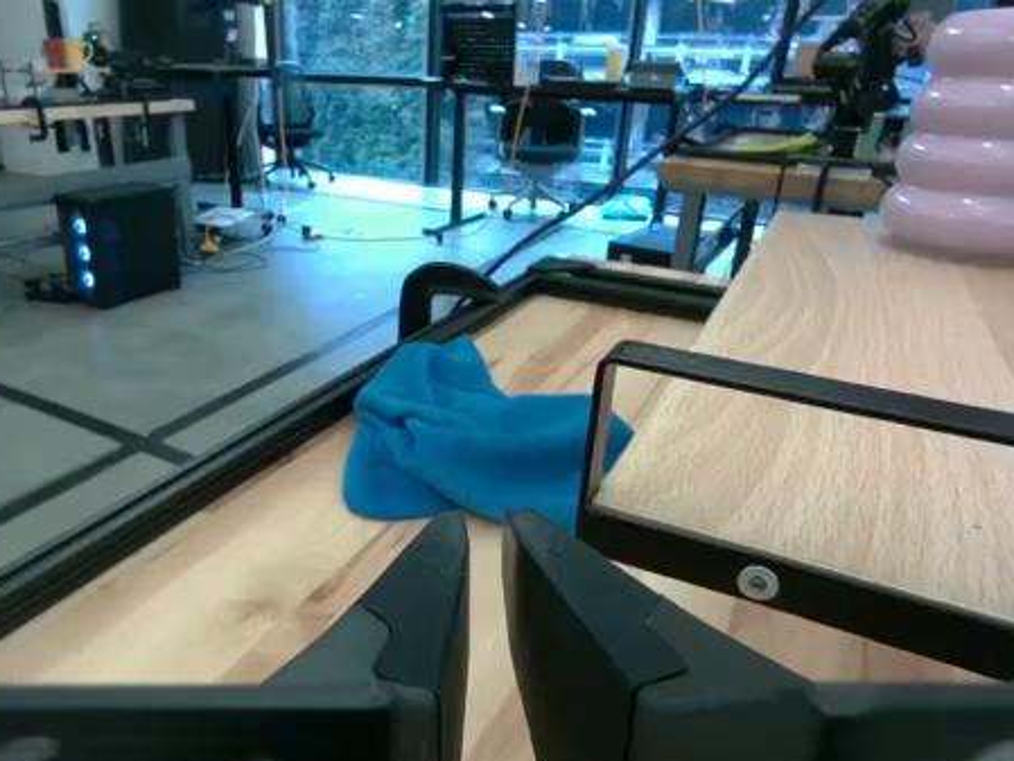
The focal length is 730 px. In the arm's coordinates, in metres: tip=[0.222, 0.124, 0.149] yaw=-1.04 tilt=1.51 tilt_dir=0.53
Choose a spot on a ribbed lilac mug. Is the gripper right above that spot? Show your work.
Ribbed lilac mug: at (1008, 156)
Where the gripper would land: (470, 644)
Offset right in the image ≈ 0.256 m
Offset up in the image ≈ 0.254 m
Image right, in the arm's axes = (cos(yaw), sin(yaw)) = (cos(-1.04), sin(-1.04)) = (0.506, -0.862)
Image up, in the arm's axes = (-sin(yaw), cos(yaw)) = (0.862, 0.506)
Move = offset right * image right + offset up * image up = 0.256 * (0.506, -0.862) + 0.254 * (0.862, 0.506) = (0.348, -0.092) m
Goal = tip + move = (0.222, 0.124) + (0.348, -0.092) = (0.570, 0.032) m
Length of the move = sqrt(0.348^2 + (-0.092)^2) = 0.360 m
Lined up (within 0.02 m)? 0.360 >= 0.02, so no
